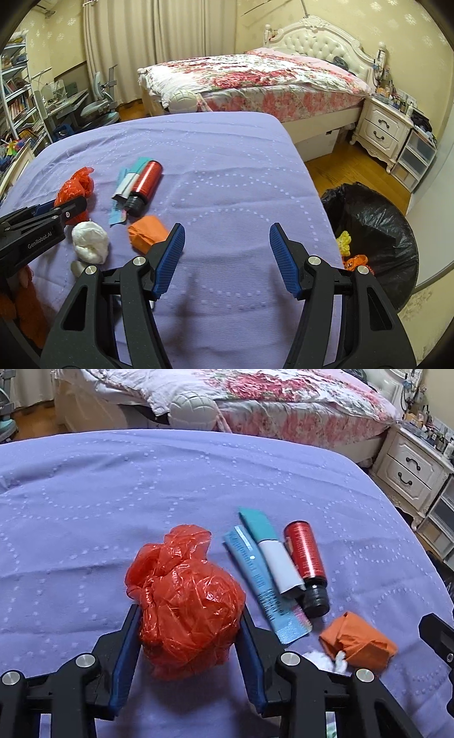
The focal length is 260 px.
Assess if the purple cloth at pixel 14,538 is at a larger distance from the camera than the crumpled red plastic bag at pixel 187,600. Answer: yes
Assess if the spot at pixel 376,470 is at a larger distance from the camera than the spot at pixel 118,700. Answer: yes
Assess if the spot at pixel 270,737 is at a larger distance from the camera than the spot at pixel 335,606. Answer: no
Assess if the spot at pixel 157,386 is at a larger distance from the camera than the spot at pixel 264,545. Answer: yes
